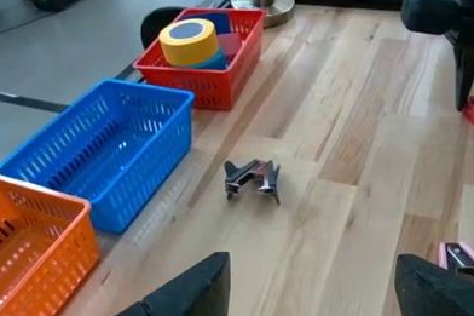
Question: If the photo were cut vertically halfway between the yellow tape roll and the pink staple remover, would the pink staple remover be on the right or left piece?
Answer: Right.

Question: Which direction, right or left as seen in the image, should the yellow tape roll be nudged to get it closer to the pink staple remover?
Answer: Right.

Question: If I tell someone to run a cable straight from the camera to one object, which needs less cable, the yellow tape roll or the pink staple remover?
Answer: The pink staple remover.

